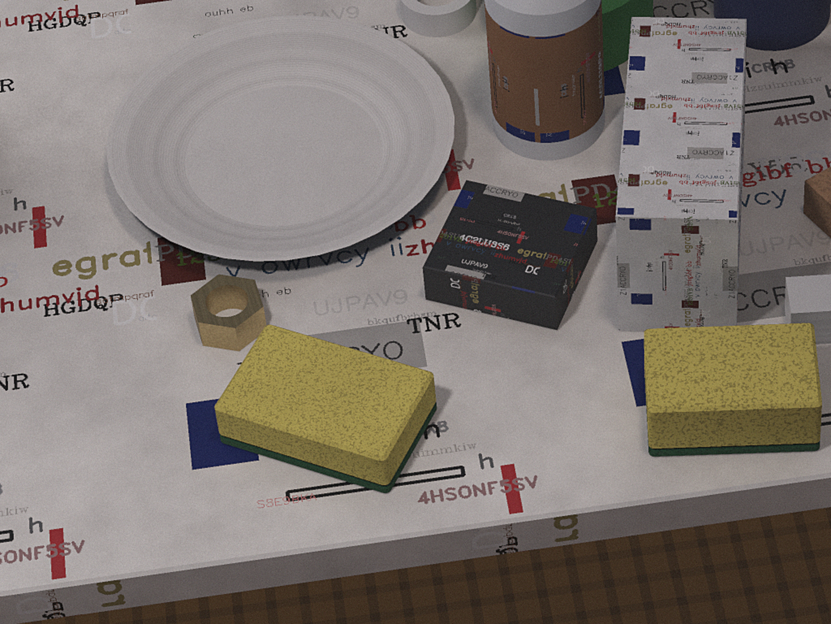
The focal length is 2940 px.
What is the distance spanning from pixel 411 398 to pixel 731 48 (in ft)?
0.928

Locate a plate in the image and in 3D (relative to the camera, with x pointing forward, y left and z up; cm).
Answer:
(280, 138), at (180.7, 8.3, 10.6)

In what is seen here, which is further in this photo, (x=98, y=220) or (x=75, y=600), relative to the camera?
(x=98, y=220)

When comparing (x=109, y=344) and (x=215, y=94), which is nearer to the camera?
(x=109, y=344)

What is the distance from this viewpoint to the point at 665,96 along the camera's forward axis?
167.7cm

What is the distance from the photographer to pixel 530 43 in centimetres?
171.4

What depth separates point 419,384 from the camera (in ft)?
5.347

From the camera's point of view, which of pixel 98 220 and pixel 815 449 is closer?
pixel 815 449

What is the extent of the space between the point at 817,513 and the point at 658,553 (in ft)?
0.487

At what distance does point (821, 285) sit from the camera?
1.663 m

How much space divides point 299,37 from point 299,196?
0.127 metres

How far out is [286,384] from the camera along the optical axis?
1.637 metres

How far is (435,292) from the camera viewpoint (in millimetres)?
1705

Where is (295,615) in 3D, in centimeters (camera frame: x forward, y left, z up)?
(258.6, 10.5, -26.6)

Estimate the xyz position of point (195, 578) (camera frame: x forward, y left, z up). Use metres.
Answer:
(1.602, 0.120, -0.145)

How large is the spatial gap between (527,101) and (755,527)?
0.951 meters

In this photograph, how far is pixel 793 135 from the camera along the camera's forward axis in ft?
5.853

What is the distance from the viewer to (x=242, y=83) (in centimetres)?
183.9
